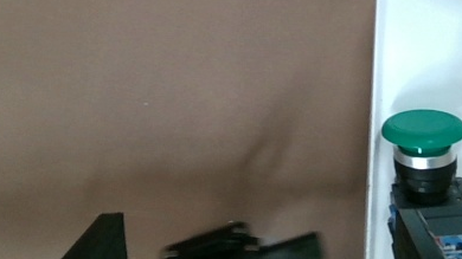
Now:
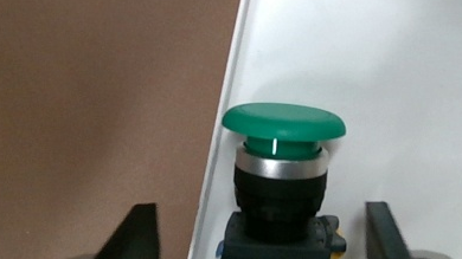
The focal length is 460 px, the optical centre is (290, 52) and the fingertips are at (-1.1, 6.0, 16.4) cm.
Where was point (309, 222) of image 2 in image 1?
[448, 189]
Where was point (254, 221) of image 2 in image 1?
[411, 193]
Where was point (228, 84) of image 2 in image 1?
[376, 100]
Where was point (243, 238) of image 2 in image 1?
[405, 203]
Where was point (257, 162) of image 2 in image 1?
[409, 159]
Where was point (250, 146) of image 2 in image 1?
[403, 148]
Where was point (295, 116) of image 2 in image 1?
[431, 128]
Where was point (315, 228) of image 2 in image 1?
[452, 190]
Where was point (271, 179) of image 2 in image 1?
[420, 169]
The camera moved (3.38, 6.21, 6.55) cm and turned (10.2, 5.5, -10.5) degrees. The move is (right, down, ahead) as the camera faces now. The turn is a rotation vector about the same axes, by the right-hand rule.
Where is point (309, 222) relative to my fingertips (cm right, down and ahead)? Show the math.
In image 1: (448, 189)
Lens distortion: small
Corrected for the turn = (448, 189) rotated by (-10.2, -5.5, 10.5) degrees = (374, 303)
Disparity in y = 303 - 222 = 81 px
Pixels from centre = 303 - 52 = 251 px
Depth = (focal length × move down - pixels from centre × move ahead) / disparity = (460 × 6.21 - 251 × 6.55) / 81 = (2856.6 - 1644.05) / 81 = 1212.55 / 81 = 15.0 cm
Right of the camera = (x - centre x) × depth / focal length = (309 - 290) × 15.0 / 460 = 0.6 cm
Down from the camera = (y - centre y) × depth / focal length = (222 - 52) × 15.0 / 460 = 5.5 cm
Offset = (right, down, depth) - fingertips = (0.6, 5.5, 15.0) - (-1.1, 6.0, 16.4) = (1.7, -0.5, -1.4) cm
Is that point where the fingertips would close? yes
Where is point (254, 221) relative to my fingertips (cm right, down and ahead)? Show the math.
In image 1: (411, 193)
Lens distortion: small
Corrected for the turn = (411, 193) rotated by (-10.2, -5.5, 10.5) degrees = (336, 302)
Disparity in x = 336 - 254 = 82 px
Pixels from centre = 336 - 290 = 46 px
Depth = (focal length × move right - pixels from centre × move ahead) / disparity = (460 × 3.38 - 46 × 6.55) / 82 = (1554.8 - 301.3) / 82 = 1253.5 / 82 = 15.3 cm
Right of the camera = (x - centre x) × depth / focal length = (254 - 290) × 15.3 / 460 = -1.2 cm
Down from the camera = (y - centre y) × depth / focal length = (221 - 52) × 15.3 / 460 = 5.6 cm
Offset = (right, down, depth) - fingertips = (-1.2, 5.6, 15.3) - (-1.1, 6.0, 16.4) = (-0.1, -0.4, -1.1) cm
Is that point where the fingertips would close? yes
